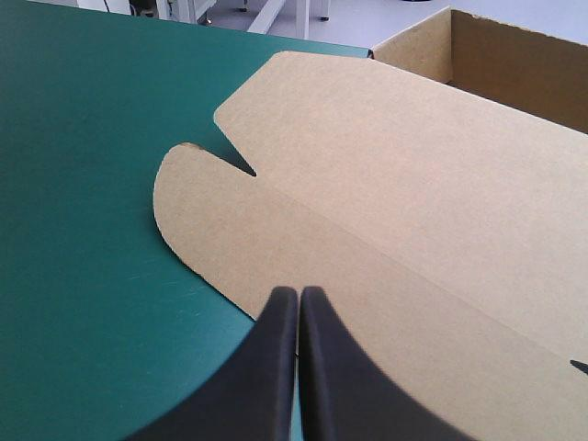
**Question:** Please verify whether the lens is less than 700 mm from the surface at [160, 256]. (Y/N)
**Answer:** Y

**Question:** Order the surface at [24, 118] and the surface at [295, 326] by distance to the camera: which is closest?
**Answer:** the surface at [295, 326]

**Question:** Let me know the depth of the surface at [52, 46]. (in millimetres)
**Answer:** 658 mm

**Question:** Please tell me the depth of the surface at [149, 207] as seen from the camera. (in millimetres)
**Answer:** 427 mm

